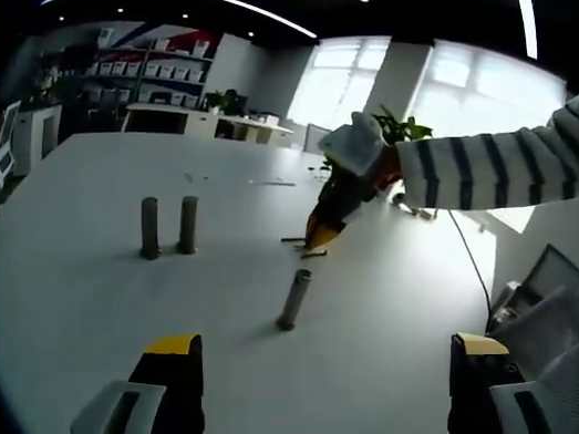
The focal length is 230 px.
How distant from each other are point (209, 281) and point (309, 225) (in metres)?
0.177

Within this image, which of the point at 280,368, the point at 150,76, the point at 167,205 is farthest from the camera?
the point at 150,76

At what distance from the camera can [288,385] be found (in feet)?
0.483

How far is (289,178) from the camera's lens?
2.278 feet

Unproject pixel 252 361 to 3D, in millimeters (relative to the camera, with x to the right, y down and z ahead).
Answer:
(-33, 114, 161)

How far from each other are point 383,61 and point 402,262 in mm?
3135

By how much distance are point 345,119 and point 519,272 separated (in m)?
2.978

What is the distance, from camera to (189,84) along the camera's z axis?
158.14 inches

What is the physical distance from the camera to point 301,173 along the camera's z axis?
81.5 centimetres

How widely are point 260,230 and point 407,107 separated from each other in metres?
2.691

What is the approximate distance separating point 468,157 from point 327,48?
4351mm

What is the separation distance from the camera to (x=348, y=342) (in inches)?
7.97

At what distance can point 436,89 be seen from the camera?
2032 mm

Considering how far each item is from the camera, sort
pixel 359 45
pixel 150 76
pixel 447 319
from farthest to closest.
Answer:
1. pixel 150 76
2. pixel 359 45
3. pixel 447 319

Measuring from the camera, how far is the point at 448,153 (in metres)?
0.259

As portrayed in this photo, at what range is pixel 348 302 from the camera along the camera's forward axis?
25.9cm

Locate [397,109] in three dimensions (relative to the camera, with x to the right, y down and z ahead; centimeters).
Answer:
(123.3, -131.6, 235.9)

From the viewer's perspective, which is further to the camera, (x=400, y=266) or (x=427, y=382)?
(x=400, y=266)

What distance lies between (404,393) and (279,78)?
521.5 centimetres

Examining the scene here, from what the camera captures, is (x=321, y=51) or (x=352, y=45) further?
(x=321, y=51)

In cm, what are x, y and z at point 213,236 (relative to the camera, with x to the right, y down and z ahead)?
(-10.5, 2.5, 31.0)

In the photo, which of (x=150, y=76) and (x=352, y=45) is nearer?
(x=352, y=45)

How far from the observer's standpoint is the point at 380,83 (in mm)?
2505
